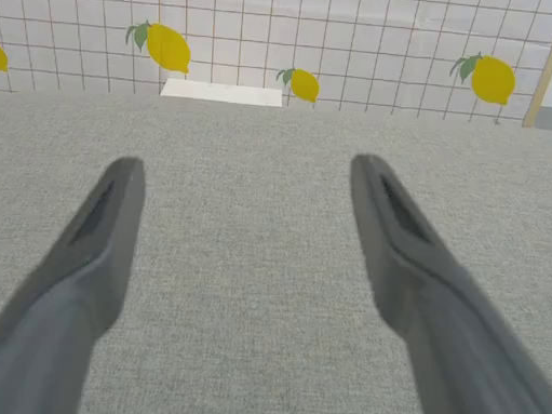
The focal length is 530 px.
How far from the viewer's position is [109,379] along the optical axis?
8.99 inches

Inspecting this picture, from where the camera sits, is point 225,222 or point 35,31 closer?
point 225,222

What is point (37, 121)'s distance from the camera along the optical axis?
396 millimetres

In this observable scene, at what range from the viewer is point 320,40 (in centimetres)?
90.7

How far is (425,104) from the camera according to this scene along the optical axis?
976mm

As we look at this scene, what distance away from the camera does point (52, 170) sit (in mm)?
342

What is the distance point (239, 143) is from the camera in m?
0.389

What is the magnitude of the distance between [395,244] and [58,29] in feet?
3.140

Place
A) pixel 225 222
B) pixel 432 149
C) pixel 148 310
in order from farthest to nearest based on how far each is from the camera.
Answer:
pixel 432 149 → pixel 225 222 → pixel 148 310

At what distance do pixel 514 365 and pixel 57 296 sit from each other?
6.0 centimetres

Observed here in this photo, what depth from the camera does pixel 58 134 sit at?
1.252ft

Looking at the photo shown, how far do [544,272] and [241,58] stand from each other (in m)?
0.724

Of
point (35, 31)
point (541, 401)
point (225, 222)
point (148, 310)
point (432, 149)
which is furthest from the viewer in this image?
point (35, 31)

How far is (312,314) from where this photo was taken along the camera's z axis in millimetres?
265

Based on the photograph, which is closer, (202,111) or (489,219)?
(489,219)

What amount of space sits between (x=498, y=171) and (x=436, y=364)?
0.350 m

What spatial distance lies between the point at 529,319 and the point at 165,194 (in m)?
0.209

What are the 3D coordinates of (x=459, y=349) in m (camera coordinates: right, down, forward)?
(0.023, 0.018, 0.071)

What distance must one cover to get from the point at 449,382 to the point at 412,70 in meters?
0.942

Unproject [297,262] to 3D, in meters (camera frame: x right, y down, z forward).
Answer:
(0.011, 0.028, 0.291)

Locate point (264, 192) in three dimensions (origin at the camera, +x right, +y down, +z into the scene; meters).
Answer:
(-0.008, -0.010, 0.337)

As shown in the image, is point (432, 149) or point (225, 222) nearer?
point (225, 222)

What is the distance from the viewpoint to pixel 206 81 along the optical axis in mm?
956
